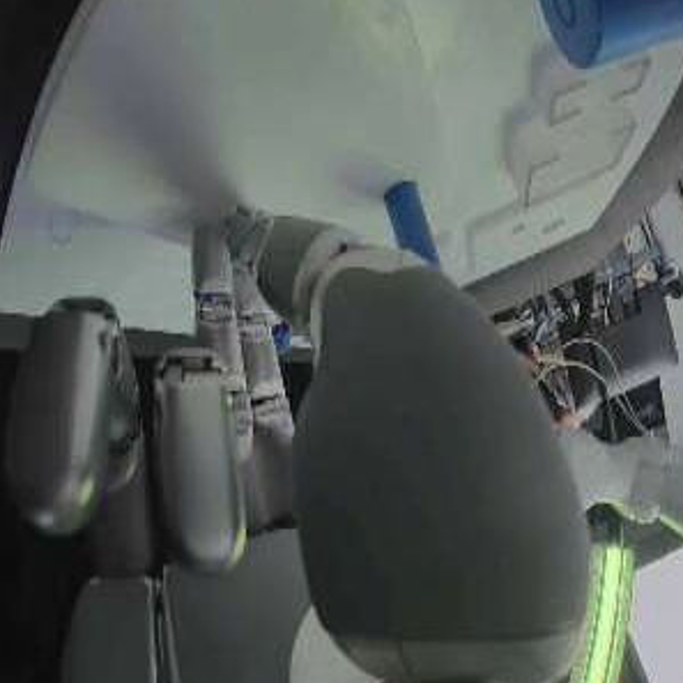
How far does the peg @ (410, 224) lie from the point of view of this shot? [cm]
12.7 centimetres.

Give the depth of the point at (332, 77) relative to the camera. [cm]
8.3 centimetres.

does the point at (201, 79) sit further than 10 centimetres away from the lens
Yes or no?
No.

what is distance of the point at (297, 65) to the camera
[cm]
7.7 centimetres.

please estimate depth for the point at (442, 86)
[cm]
9.8 centimetres.

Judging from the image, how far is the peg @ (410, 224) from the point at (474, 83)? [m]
0.054 metres.

